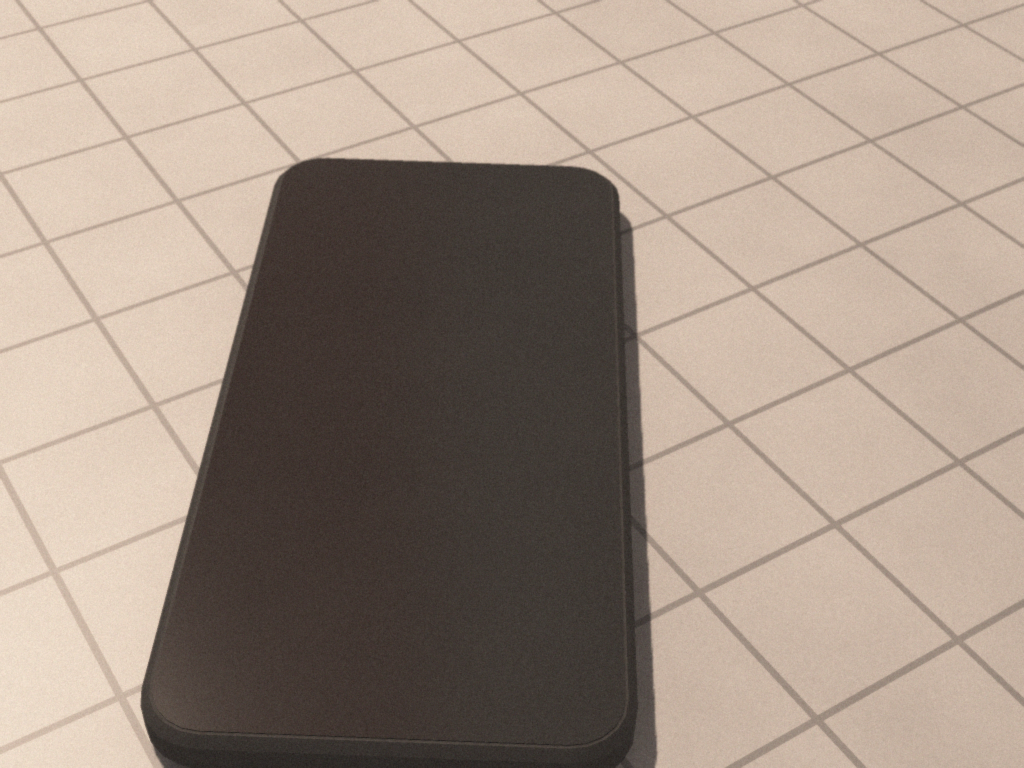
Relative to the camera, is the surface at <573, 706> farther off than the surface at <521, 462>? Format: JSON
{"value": false}
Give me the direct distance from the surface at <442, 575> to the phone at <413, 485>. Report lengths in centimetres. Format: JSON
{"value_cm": 2.1}
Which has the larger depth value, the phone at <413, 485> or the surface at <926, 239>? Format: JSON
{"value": "surface at <926, 239>"}
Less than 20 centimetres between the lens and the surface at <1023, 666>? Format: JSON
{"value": false}
